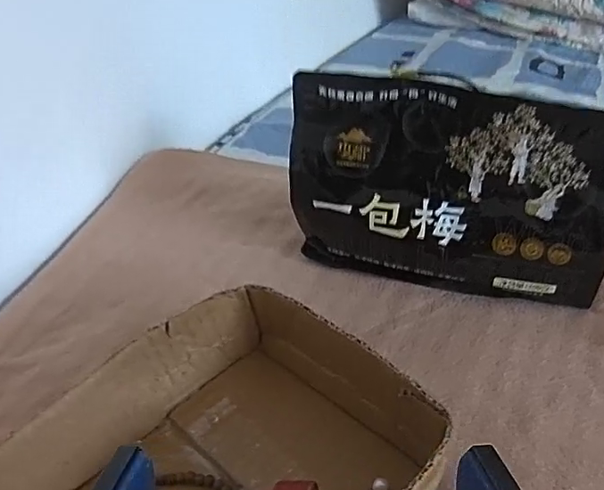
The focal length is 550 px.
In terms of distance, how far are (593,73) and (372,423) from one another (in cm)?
72.8

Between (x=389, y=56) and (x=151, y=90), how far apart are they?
440 mm

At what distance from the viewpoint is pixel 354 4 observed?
93.1 cm

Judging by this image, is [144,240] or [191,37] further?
[191,37]

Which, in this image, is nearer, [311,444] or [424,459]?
[424,459]

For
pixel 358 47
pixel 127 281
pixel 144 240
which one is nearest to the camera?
pixel 127 281

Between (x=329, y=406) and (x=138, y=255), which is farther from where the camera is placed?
(x=138, y=255)

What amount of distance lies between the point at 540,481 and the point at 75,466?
0.903 ft

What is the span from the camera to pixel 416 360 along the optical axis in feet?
1.16

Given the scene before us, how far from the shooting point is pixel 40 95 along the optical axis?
45.7 centimetres

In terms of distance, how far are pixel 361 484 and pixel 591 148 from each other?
0.25 metres

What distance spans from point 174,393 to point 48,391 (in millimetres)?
111

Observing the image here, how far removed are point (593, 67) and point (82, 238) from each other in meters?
0.80

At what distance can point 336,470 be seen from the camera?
291mm

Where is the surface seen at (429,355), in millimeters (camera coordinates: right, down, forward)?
(85, 73, 356)

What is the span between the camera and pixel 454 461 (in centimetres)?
29.0

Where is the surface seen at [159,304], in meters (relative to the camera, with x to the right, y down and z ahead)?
(-0.114, 0.046, 0.427)

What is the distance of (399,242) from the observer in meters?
0.39

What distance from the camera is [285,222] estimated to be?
0.49 metres

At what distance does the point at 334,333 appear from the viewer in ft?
0.99

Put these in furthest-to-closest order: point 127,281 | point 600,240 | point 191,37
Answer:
point 191,37 > point 127,281 > point 600,240

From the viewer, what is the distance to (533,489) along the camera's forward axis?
26.7cm

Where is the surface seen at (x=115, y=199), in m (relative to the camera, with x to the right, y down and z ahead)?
(-0.191, -0.050, 0.544)
